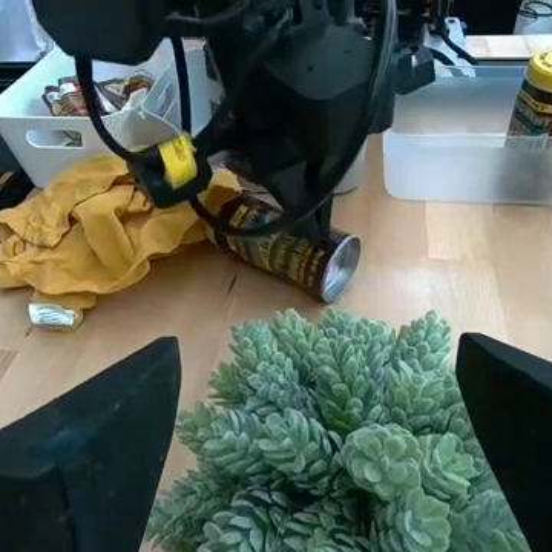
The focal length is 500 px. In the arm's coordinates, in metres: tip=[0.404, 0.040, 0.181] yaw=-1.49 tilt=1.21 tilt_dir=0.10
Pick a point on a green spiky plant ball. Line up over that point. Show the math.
Green spiky plant ball: pixel (333, 443)
Going straight down, the gripper lands at: (317, 470)
Error right in the image ≈ 0.005 m
Error up in the image ≈ 0.009 m
Image right, in the arm's axes = (cos(yaw), sin(yaw)) = (cos(-1.49), sin(-1.49)) = (0.081, -0.997)
Image up, in the arm's axes = (-sin(yaw), cos(yaw)) = (0.997, 0.081)
Move = error right · image right + error up · image up = 0.005 · (0.081, -0.997) + 0.009 · (0.997, 0.081) = (0.009, -0.004) m
Goal = tip + move = (0.404, 0.040) + (0.009, -0.004) = (0.413, 0.036) m
Distance to move = √(0.009² + (-0.004)²) = 0.010 m
Already lined up (within 0.02 m)? 0.010 < 0.02, so yes
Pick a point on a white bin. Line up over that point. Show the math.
White bin: pixel (451, 160)
Going straight down, the gripper lands at: (317, 470)
Error right in the image ≈ 0.126 m
Error up in the image ≈ 0.284 m
Image right, in the arm's axes = (cos(yaw), sin(yaw)) = (cos(-1.49), sin(-1.49)) = (0.081, -0.997)
Image up, in the arm's axes = (-sin(yaw), cos(yaw)) = (0.997, 0.081)
Move = error right · image right + error up · image up = 0.126 · (0.081, -0.997) + 0.284 · (0.997, 0.081) = (0.293, -0.103) m
Goal = tip + move = (0.404, 0.040) + (0.293, -0.103) = (0.697, -0.063) m
Distance to move = √(0.293² + (-0.103)²) = 0.311 m
Already lined up (within 0.02 m)? 0.311 ≥ 0.02, so no
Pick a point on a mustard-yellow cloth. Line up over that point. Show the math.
Mustard-yellow cloth: pixel (83, 235)
Going straight down, the gripper lands at: (317, 470)
Error right in the image ≈ -0.154 m
Error up in the image ≈ 0.225 m
Image right, in the arm's axes = (cos(yaw), sin(yaw)) = (cos(-1.49), sin(-1.49)) = (0.081, -0.997)
Image up, in the arm's axes = (-sin(yaw), cos(yaw)) = (0.997, 0.081)
Move = error right · image right + error up · image up = -0.154 · (0.081, -0.997) + 0.225 · (0.997, 0.081) = (0.212, 0.172) m
Goal = tip + move = (0.404, 0.040) + (0.212, 0.172) = (0.616, 0.212) m
Distance to move = √(0.212² + 0.172²) = 0.273 m
Already lined up (within 0.02 m)? 0.273 ≥ 0.02, so no
